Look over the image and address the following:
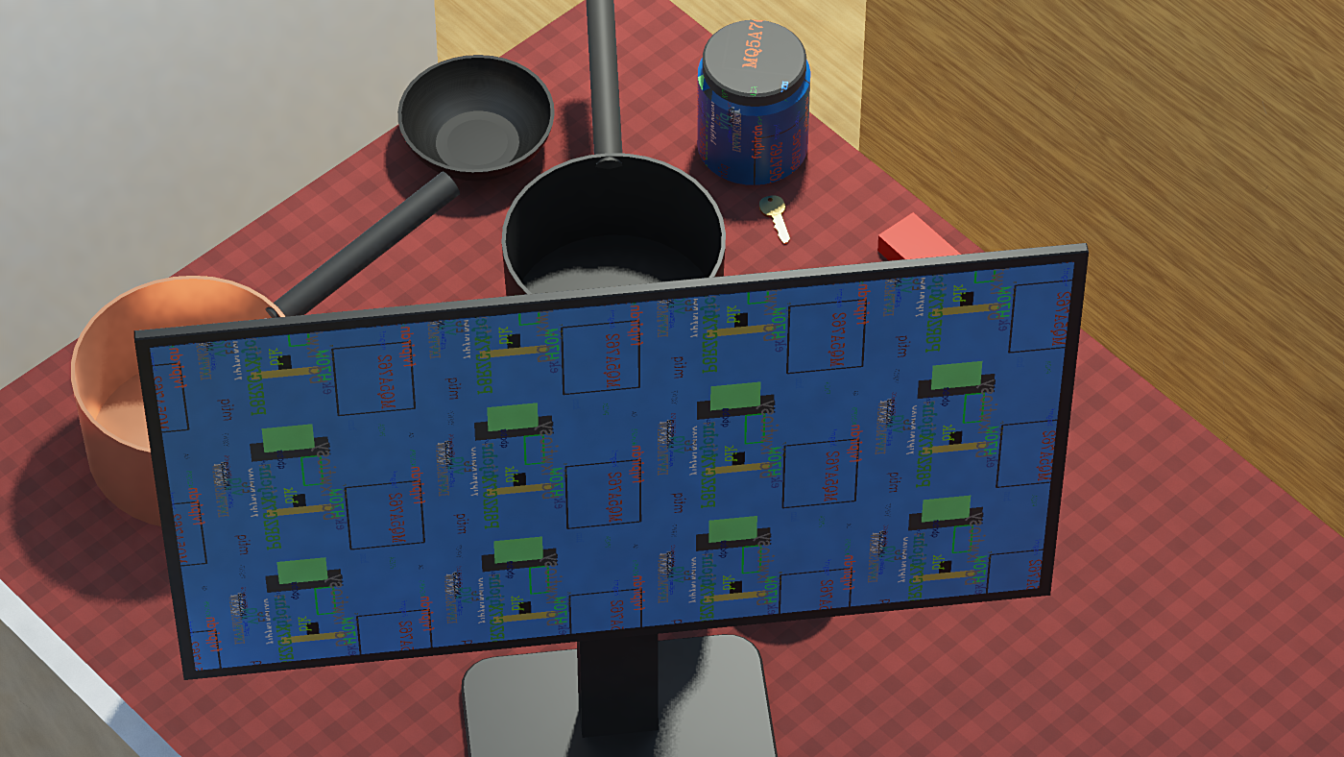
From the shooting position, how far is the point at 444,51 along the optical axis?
14.924 feet

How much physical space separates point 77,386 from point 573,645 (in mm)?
417

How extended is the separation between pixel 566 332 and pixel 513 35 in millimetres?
1689

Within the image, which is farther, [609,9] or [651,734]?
[609,9]

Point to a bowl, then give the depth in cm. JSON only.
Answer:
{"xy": [476, 116], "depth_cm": 366.2}

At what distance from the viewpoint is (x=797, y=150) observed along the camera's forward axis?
360.7 cm

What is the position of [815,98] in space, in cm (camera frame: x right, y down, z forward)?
(14.2, -27.6, 451.0)

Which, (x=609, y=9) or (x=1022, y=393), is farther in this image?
(x=609, y=9)

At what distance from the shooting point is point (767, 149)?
358.3 cm

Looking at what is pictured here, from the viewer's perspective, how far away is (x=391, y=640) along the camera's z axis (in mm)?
3145

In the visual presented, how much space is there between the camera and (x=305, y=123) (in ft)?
13.386

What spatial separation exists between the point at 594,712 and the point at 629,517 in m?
0.244

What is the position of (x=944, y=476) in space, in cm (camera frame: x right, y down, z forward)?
(18.3, 6.6, 307.4)

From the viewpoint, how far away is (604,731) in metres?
3.282

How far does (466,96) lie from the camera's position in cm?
366.5

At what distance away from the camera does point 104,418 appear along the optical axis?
347.2 centimetres

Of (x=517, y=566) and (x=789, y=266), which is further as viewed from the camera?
(x=789, y=266)

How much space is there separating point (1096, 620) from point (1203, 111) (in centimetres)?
59.4
